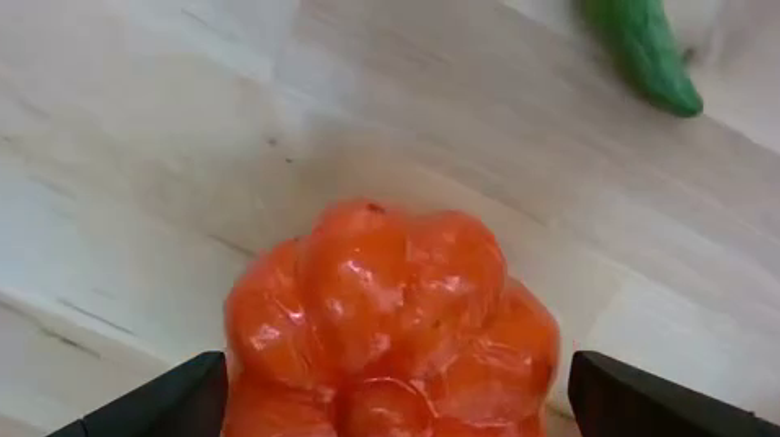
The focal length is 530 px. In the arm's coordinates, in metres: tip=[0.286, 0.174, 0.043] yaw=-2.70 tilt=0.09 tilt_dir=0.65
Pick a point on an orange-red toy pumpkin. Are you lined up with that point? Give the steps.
Orange-red toy pumpkin: pixel (389, 384)
Going straight down, the gripper lands at: (412, 380)
Error right in the image ≈ -0.004 m
Error up in the image ≈ 0.003 m
Image right, in the arm's axes = (cos(yaw), sin(yaw)) = (cos(-2.70), sin(-2.70)) = (-0.904, -0.427)
Image up, in the arm's axes = (-sin(yaw), cos(yaw)) = (0.427, -0.904)
Move = error right * image right + error up * image up = -0.004 * (-0.904, -0.427) + 0.003 * (0.427, -0.904) = (0.005, -0.001) m
New position = tip + move = (0.286, 0.174) + (0.005, -0.001) = (0.291, 0.173) m
Length of the move = sqrt(0.005^2 + (-0.001)^2) = 0.005 m
Lined up (within 0.02 m)? 0.005 < 0.02, so yes
